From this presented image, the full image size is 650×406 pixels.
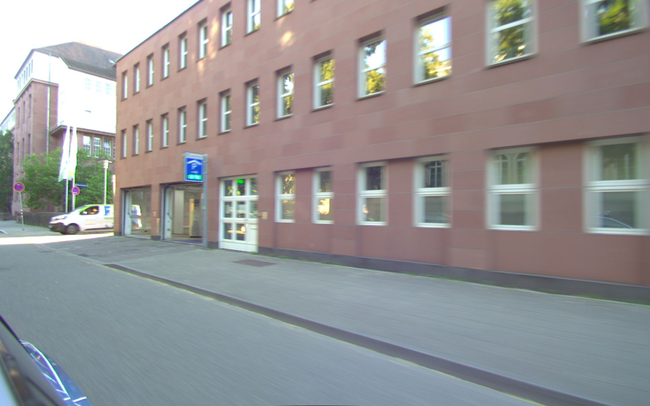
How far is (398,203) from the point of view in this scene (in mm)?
7651

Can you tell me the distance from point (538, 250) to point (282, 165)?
6582mm

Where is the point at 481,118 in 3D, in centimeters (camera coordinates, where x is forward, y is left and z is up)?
(646, -308, 156)

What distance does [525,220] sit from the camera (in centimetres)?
619

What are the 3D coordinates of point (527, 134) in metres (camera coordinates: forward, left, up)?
(5.95, -3.65, 1.15)

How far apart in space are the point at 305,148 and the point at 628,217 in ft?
22.5

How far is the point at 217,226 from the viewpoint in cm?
1210

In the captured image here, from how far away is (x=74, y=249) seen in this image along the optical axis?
44.1ft

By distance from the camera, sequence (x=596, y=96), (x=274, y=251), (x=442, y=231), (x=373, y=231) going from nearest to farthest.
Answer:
1. (x=596, y=96)
2. (x=442, y=231)
3. (x=373, y=231)
4. (x=274, y=251)

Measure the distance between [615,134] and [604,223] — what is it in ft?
4.56

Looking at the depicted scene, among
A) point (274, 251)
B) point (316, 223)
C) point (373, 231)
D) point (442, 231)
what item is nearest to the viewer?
point (442, 231)

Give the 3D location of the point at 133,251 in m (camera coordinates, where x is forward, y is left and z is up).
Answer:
(12.48, 6.90, -1.77)

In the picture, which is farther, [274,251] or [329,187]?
[274,251]

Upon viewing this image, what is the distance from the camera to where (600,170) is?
553 centimetres

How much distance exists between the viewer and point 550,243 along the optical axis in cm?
585

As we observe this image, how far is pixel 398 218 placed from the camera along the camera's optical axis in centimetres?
762

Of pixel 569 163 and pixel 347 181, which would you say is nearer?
pixel 569 163

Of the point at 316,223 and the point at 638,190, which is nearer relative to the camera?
the point at 638,190

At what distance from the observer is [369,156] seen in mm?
8019

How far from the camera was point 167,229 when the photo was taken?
604 inches

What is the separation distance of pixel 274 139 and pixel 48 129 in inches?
1512

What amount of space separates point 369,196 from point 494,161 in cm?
285

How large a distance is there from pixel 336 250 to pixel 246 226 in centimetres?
388
